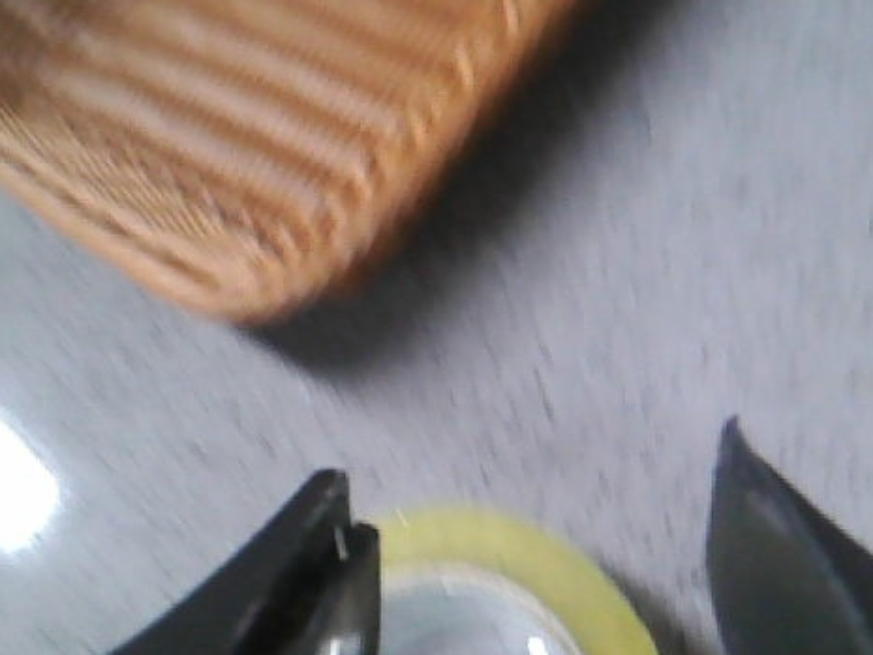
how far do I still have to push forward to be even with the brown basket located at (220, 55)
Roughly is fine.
312 millimeters.

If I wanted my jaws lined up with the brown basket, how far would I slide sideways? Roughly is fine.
Left by 134 millimeters.

